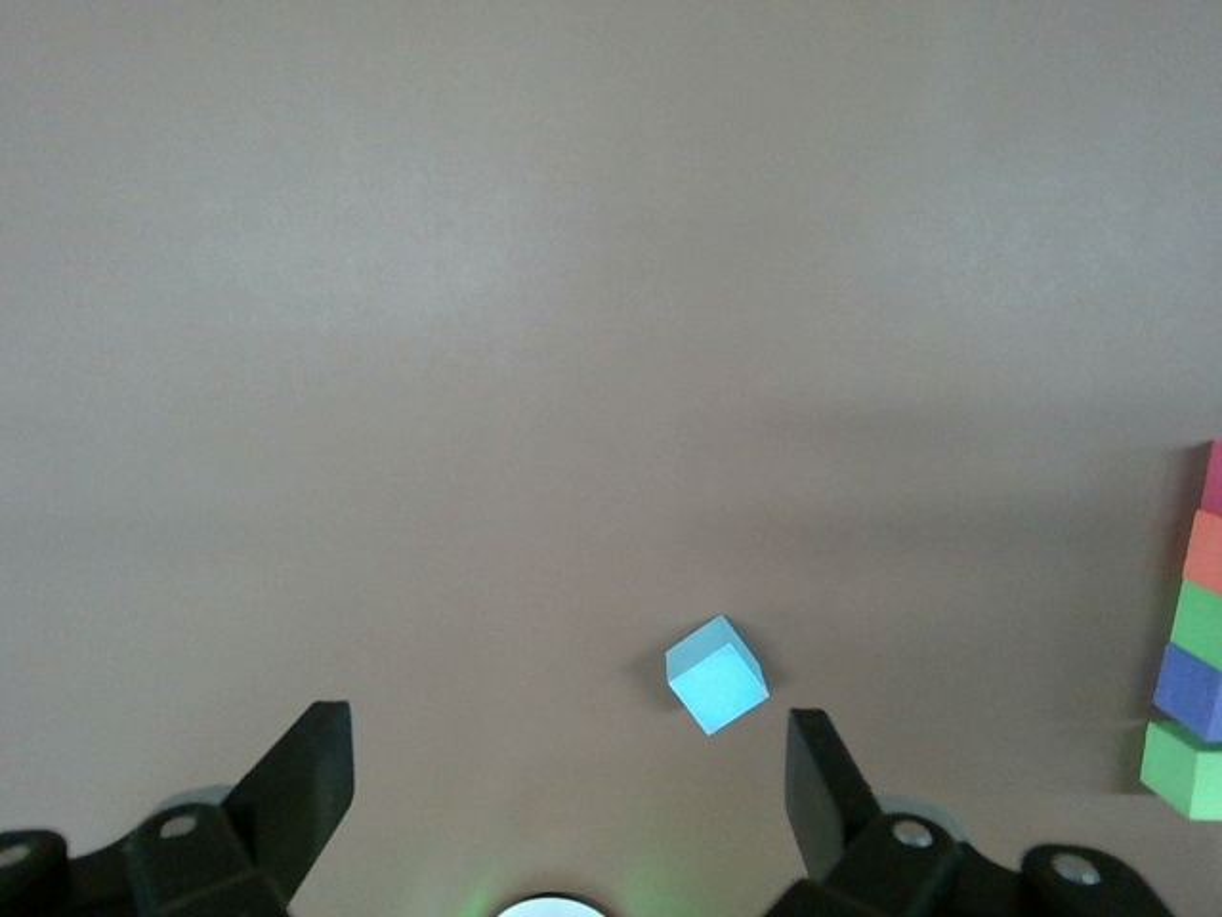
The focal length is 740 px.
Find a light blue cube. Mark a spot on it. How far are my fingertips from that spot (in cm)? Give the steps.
Where the fingertips would meet: at (570, 746), depth ≈ 16.4 cm
Light blue cube: at (715, 673), depth ≈ 60.0 cm
Forward = object depth - fingertip depth = 60.0 - 16.4 = 43.6 cm
Right of the fingertips ≈ 9.0 cm
Down from the fingertips ≈ 10.5 cm
Total distance = √(forward² + right² + down²) = √(43.6² + 9.0² + 10.5²) = 45.7 cm
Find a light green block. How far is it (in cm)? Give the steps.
Position in the image: (1194, 597)
Edges: (1196, 585), (1196, 656)
Apparent size = 656 - 585 = 71 px
Physical size ≈ 5.9 cm
Depth = focal length · physical size / apparent size = 740 · 5.9 / 71 = 61.5 cm
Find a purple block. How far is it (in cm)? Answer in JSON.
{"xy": [1190, 682], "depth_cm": 62.4}
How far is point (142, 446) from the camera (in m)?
0.63
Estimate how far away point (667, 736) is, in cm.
67.4
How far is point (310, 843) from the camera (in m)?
0.13
